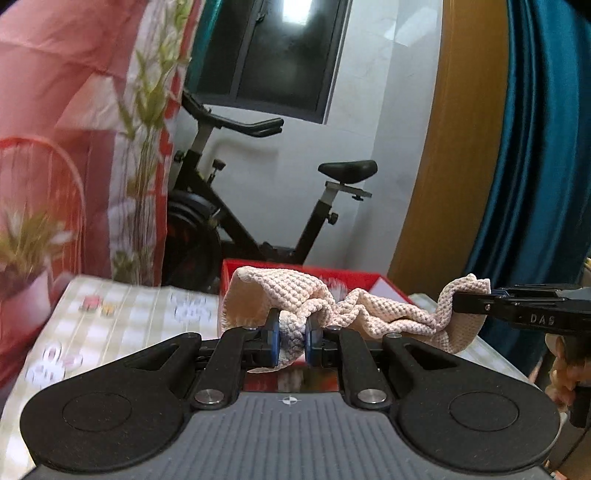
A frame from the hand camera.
### What distance is point (x=451, y=160) from the camera at?
78.3 cm.

### Need to know if point (x=105, y=347) is further from the camera than point (x=241, y=36). Write 1 for yes and 0 for no.
0

### Point (x=267, y=116) — depth?
129.5 cm.

### Is point (x=335, y=66) nearer the camera than point (x=427, y=112), or is it the reverse?
Point (x=427, y=112).

### From the camera, how far is point (x=414, y=219)?
86.3 cm.

